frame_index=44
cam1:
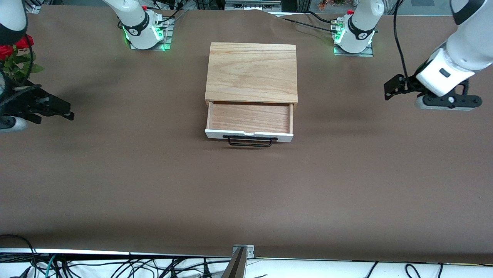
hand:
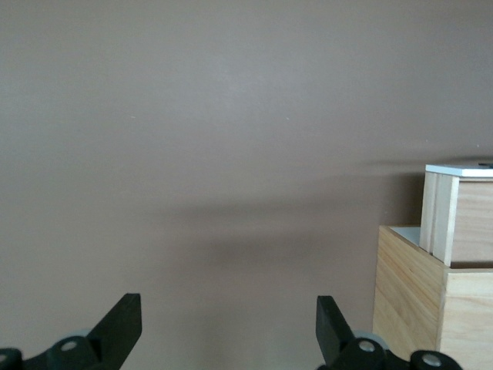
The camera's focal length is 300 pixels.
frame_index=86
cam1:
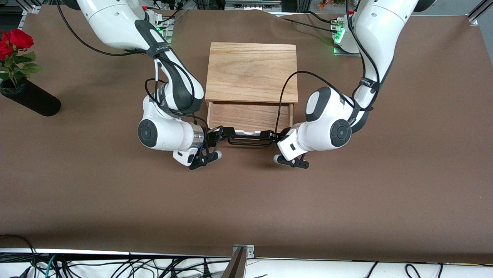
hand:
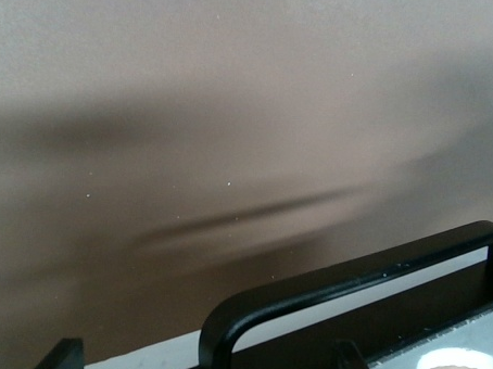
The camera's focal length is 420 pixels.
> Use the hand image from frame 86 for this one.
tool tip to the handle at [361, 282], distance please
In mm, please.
65 mm.
